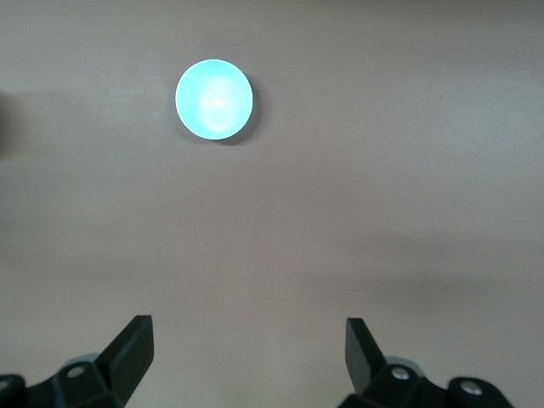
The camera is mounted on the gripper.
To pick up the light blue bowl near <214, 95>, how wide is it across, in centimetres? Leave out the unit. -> 12.0
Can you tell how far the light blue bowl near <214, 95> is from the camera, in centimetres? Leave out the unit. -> 53.6
